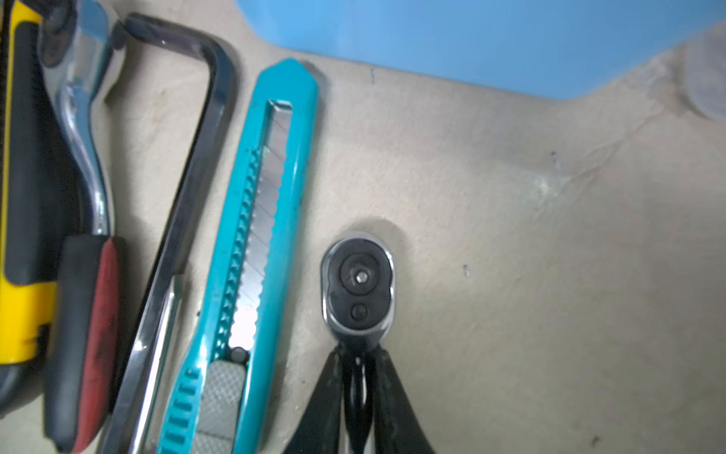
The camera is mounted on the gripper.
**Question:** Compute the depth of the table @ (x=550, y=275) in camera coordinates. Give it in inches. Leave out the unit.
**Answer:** 3.9

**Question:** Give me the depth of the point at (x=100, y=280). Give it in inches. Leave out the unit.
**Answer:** 3.5

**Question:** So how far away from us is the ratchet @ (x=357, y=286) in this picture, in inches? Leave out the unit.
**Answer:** 3.3

